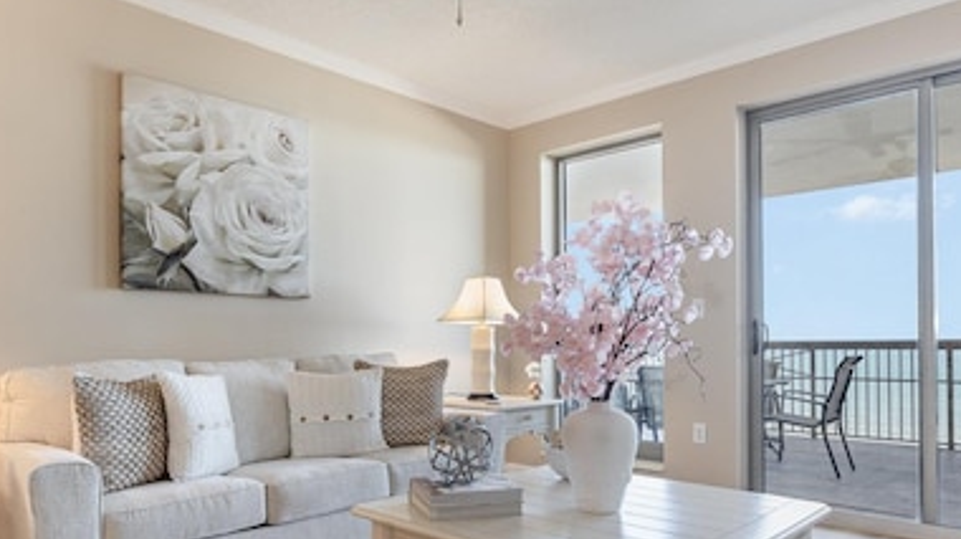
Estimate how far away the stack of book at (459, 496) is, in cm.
182.6
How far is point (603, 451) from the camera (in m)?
1.833
